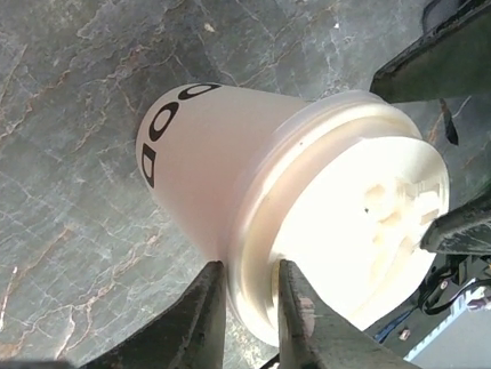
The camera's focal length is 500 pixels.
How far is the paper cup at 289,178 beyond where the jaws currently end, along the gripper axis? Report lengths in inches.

In the pointing direction, the distance still to close between the jaws and the paper cup at 289,178 is 0.5 in.

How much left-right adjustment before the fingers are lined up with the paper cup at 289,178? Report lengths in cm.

The sideways correction needed to align the end effector with the paper cup at 289,178 is 1.1 cm to the right.

